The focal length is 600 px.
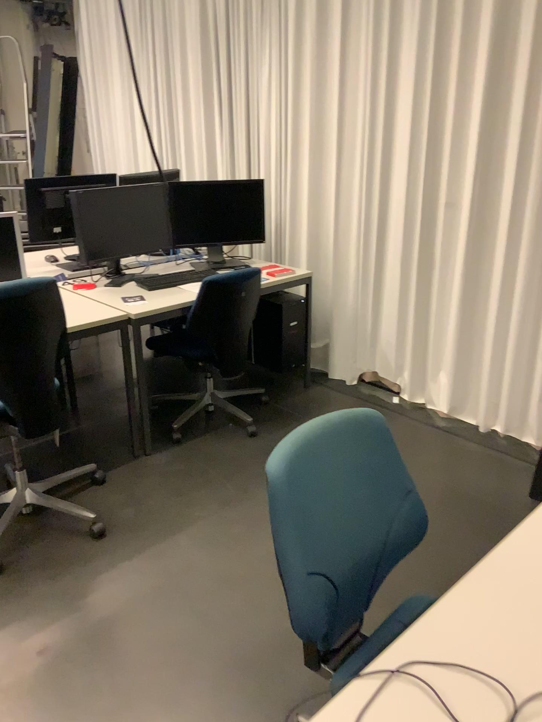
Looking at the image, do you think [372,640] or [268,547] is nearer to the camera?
[372,640]

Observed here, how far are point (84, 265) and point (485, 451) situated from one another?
2345 mm

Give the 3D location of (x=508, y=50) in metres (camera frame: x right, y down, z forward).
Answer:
(1.01, -1.28, 2.56)

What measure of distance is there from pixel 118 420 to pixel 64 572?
119 centimetres

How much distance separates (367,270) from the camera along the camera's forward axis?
11.2ft

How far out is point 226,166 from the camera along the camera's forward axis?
4070mm

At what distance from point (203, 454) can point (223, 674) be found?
1308mm

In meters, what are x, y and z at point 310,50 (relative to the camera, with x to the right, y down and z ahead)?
(0.23, -1.67, 3.34)

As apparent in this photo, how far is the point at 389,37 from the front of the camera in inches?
116

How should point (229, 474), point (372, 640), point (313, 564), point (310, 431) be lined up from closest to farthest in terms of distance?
point (313, 564) → point (310, 431) → point (372, 640) → point (229, 474)

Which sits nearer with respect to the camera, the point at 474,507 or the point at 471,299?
the point at 474,507

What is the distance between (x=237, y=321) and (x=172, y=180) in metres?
0.99

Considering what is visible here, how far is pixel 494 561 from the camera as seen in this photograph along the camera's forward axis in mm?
1144

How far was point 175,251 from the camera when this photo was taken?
342 centimetres

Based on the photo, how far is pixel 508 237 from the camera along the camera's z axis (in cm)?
278

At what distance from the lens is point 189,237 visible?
3.47 metres

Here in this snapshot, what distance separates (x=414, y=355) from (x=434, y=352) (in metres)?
0.14

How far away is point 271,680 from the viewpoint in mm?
1736

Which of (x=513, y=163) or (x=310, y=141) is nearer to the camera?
(x=513, y=163)

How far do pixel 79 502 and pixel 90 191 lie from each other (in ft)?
5.35

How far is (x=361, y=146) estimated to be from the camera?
10.7ft

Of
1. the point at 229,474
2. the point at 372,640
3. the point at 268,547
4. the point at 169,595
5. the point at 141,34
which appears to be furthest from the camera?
the point at 141,34

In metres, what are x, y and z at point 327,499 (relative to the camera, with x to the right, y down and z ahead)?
(0.11, 0.28, 1.16)
